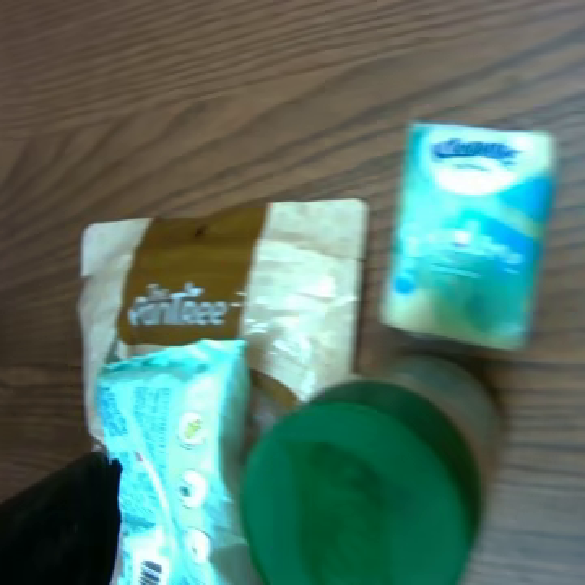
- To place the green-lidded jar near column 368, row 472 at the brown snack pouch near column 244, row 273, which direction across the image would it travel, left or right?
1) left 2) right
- 1
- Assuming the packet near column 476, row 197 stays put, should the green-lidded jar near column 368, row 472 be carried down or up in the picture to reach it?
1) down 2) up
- 2
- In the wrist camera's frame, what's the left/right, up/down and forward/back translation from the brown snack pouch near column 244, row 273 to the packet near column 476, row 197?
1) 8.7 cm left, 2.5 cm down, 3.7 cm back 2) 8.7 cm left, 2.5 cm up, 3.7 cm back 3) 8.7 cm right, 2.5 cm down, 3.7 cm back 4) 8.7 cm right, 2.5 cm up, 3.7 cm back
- 4
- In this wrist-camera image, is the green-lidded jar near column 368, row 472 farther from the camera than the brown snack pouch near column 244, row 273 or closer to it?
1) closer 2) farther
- 1
